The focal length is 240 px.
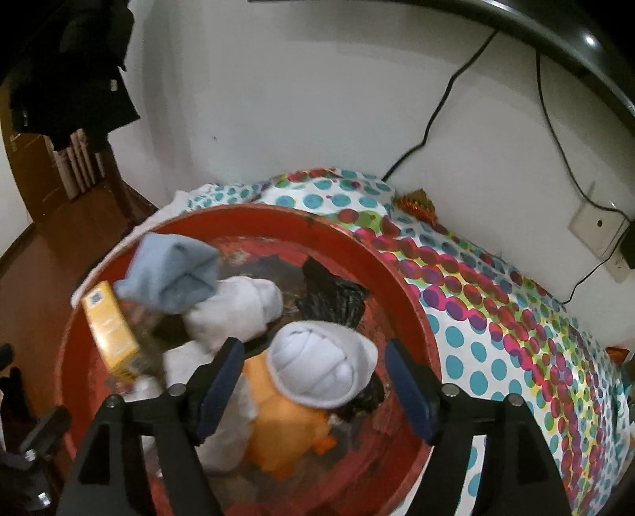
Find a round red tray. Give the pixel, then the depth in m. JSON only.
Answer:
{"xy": [417, 318], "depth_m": 0.179}

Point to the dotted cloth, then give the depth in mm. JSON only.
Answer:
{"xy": [516, 326], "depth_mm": 222}

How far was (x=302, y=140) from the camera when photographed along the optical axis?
39.7 centimetres

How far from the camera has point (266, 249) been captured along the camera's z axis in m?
0.266

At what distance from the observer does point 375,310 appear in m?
0.223

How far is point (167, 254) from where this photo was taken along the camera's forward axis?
123 millimetres

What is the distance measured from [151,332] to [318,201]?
0.244 m

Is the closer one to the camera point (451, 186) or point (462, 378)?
point (462, 378)

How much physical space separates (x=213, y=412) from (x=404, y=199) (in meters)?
0.355

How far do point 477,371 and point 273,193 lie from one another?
12.74 inches

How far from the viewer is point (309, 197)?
30.4cm

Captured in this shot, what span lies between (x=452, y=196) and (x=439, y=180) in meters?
0.031

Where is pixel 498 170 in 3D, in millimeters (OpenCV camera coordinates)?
(248, -139, 234)

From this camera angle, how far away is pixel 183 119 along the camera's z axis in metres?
0.539

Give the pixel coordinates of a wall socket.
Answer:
(595, 226)

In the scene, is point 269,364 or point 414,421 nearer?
point 414,421

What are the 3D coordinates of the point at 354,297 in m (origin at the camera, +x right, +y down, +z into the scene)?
(0.032, 0.018, 0.184)

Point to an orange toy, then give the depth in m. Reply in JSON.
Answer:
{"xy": [286, 429], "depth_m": 0.118}

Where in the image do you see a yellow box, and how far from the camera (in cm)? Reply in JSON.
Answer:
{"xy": [111, 334], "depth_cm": 12.9}

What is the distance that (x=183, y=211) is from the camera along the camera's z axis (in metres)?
0.542

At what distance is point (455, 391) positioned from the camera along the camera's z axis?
66 mm

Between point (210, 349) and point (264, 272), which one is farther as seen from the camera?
point (264, 272)
